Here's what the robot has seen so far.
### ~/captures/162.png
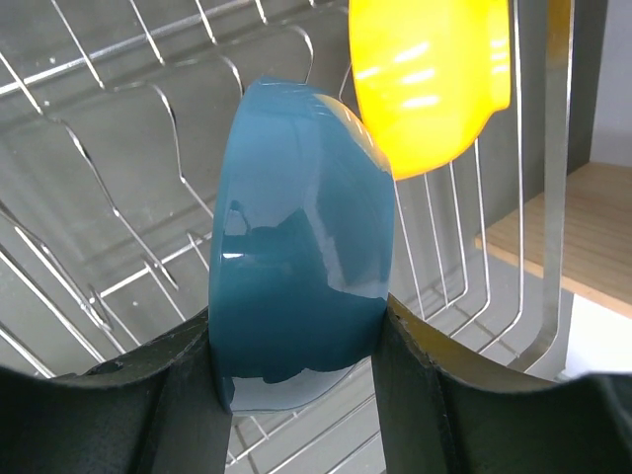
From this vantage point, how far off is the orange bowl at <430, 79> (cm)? 16.5 cm.
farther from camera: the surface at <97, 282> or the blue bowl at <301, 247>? The surface at <97, 282> sits farther back.
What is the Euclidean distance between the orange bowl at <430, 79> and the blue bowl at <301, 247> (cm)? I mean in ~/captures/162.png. It comes to 11.5 cm.
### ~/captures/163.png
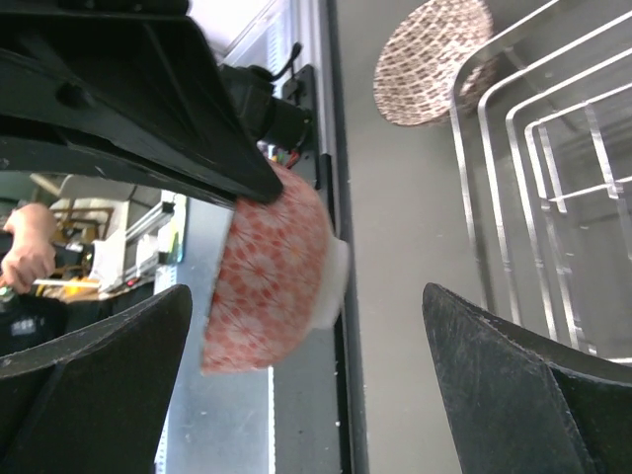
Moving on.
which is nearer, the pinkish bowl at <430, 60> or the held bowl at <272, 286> Going with the held bowl.
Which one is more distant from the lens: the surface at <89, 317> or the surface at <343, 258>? The surface at <89, 317>.
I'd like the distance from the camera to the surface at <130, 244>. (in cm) Around 106.4 cm.
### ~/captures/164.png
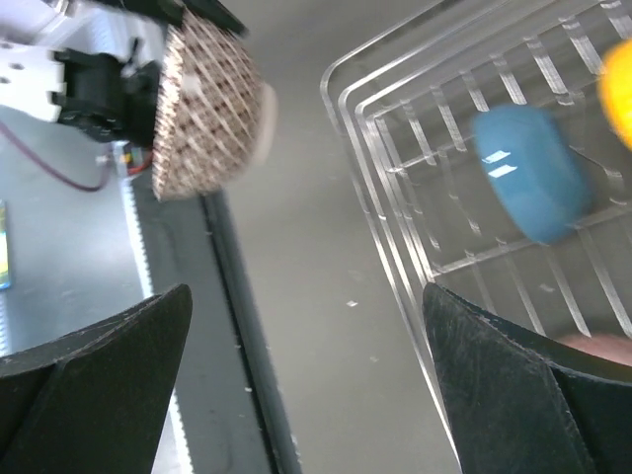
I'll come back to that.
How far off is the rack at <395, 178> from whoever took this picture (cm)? Close to 40.9 cm.
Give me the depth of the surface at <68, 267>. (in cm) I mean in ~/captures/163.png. I'd estimate 102.1 cm.
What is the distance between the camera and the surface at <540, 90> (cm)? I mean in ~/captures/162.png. It's about 37.6 cm away.
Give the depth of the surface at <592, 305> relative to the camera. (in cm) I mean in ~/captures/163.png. The camera is 26.5 cm from the surface at <592, 305>.
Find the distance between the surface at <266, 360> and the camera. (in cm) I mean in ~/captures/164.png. It's about 46.3 cm away.
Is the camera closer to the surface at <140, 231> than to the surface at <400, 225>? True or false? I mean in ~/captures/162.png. True
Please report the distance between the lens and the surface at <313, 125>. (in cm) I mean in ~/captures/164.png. Estimated at 45.4 cm.
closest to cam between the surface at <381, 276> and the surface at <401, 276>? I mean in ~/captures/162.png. The surface at <381, 276>, I think.
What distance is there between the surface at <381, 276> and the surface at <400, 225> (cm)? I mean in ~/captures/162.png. Roughly 25.2 cm in a straight line.
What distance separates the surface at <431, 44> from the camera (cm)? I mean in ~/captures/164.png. Its depth is about 40.2 cm.
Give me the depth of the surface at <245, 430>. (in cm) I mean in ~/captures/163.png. Somewhere near 55.3 cm.
